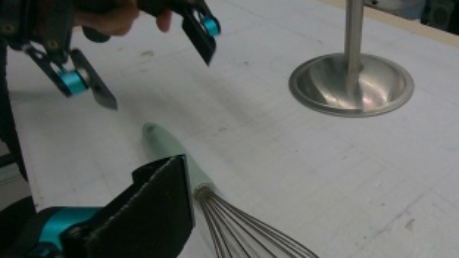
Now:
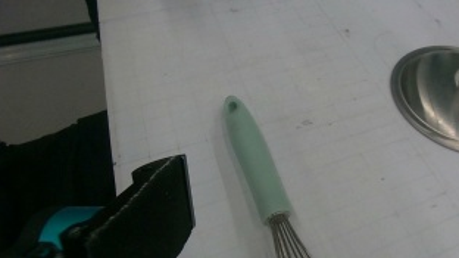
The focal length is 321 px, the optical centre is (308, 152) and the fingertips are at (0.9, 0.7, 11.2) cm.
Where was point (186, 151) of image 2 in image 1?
[111, 176]
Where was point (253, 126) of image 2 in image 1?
[174, 140]
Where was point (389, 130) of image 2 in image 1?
[295, 117]
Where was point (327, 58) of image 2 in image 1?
[232, 83]
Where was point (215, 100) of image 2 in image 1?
[134, 135]
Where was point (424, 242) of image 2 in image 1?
[342, 184]
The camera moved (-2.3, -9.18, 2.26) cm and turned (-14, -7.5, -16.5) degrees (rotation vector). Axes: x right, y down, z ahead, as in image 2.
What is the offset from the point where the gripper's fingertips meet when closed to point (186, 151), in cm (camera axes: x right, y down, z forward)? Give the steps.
Same point in image 1: (111, 176)
Lens distortion: small
Without the rotation = (111, 176) rotated by (14, 7.5, 16.5) degrees = (172, 49)
Parallax in y = 49 - 151 = -102 px
Pixels from centre = 49 - 152 = -103 px
Depth = (focal length × move down - pixels from centre × move ahead) / parallax = (321 × (-9.18) - (-103) × 2.26) / (-102) = (-2946.78 - (-232.78)) / (-102) = -2714 / (-102) = 26.6 cm
Right of the camera = (x - centre x) × depth / focal length = (186 - 308) × 26.6 / 321 = -10.1 cm
Down from the camera = (y - centre y) × depth / focal length = (151 - 152) × 26.6 / 321 = -0.1 cm
Offset = (right, down, depth) - fingertips = (-10.1, -0.1, 26.6) - (0.9, 0.7, 11.2) = (-11.0, -0.8, 15.4) cm
Between the fingers? no
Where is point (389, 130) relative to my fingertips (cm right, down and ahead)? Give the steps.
Same point in image 1: (295, 117)
Lens distortion: small
Without the rotation = (295, 117) rotated by (14, 7.5, 16.5) degrees = (360, 38)
Parallax in y = 38 - 130 = -92 px
Pixels from centre = 38 - 152 = -114 px
Depth = (focal length × move down - pixels from centre × move ahead) / parallax = (321 × (-9.18) - (-114) × 2.26) / (-92) = (-2946.78 - (-257.64)) / (-92) = -2689.14 / (-92) = 29.2 cm
Right of the camera = (x - centre x) × depth / focal length = (389 - 308) × 29.2 / 321 = 7.4 cm
Down from the camera = (y - centre y) × depth / focal length = (130 - 152) × 29.2 / 321 = -2.0 cm
Offset = (right, down, depth) - fingertips = (7.4, -2.0, 29.2) - (0.9, 0.7, 11.2) = (6.5, -2.7, 18.0) cm
Between the fingers? no
